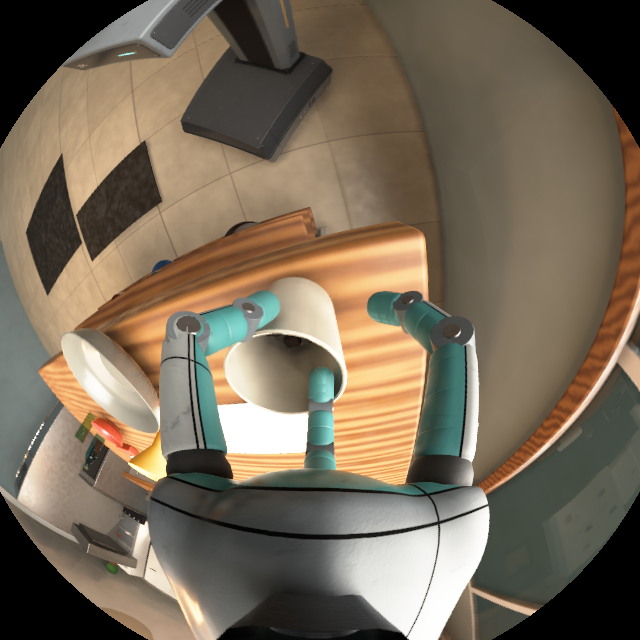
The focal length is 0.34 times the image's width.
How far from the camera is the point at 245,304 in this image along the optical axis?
100 millimetres

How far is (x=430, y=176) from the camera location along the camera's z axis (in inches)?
33.37

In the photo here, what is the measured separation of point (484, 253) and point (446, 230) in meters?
0.33

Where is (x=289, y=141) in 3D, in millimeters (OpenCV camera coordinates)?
(-143, -840, 783)

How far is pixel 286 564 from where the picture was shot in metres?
0.01

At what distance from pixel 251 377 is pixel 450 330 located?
15.0 cm

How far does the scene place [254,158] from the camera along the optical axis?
0.82 m

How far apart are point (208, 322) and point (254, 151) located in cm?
90.6

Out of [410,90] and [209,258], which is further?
[410,90]

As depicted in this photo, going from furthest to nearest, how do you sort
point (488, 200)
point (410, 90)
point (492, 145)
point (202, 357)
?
point (410, 90), point (488, 200), point (492, 145), point (202, 357)

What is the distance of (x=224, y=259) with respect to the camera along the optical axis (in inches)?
19.79

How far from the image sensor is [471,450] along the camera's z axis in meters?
0.04

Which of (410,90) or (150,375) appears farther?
(410,90)

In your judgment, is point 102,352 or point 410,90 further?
point 410,90

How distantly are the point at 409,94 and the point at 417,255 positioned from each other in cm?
119.8

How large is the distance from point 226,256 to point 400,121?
1.04 metres

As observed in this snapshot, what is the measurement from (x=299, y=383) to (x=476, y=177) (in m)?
0.92

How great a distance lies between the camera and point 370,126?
73.2 centimetres

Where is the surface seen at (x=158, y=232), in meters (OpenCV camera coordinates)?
(-0.965, -0.523, 0.985)

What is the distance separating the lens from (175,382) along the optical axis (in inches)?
2.06

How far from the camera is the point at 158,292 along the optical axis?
0.55 metres

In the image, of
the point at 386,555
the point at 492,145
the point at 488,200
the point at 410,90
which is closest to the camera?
the point at 386,555

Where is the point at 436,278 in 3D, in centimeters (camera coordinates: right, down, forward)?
(68.7, -24.5, 115.0)
